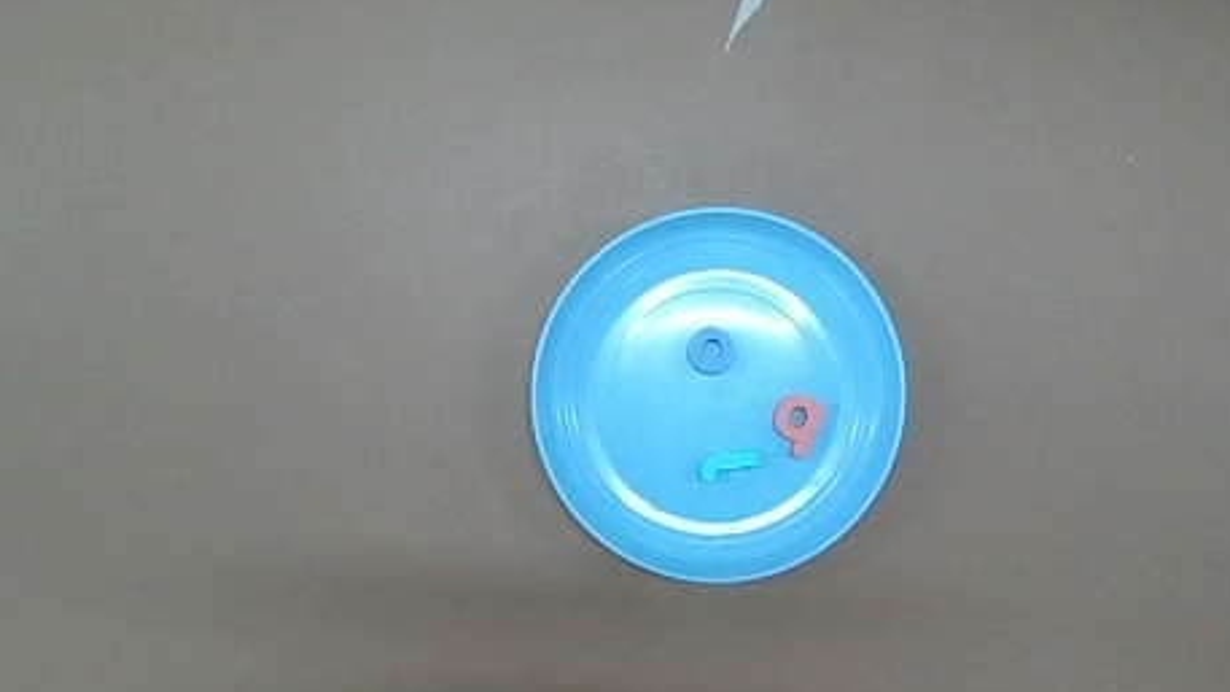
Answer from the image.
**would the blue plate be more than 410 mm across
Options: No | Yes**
No

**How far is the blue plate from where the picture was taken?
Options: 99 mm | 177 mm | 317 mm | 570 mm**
570 mm

